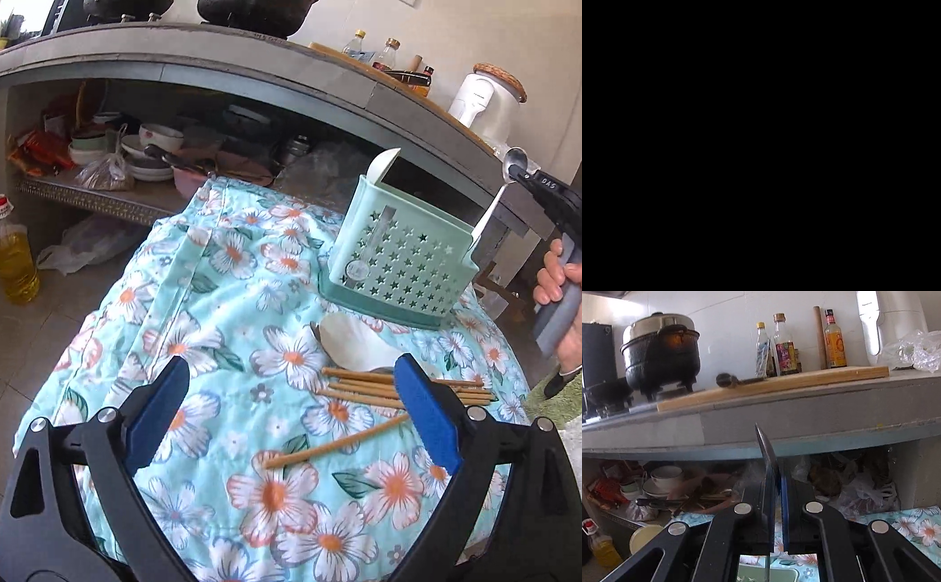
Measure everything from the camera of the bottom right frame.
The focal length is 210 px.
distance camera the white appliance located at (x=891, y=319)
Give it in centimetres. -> 44.2 centimetres
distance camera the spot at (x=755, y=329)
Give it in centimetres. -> 81.1 centimetres
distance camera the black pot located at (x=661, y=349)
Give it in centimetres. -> 52.6 centimetres
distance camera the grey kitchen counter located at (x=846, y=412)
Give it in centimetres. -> 27.9 centimetres
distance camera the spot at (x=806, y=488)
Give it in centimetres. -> 9.6 centimetres
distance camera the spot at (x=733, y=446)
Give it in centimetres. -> 34.5 centimetres
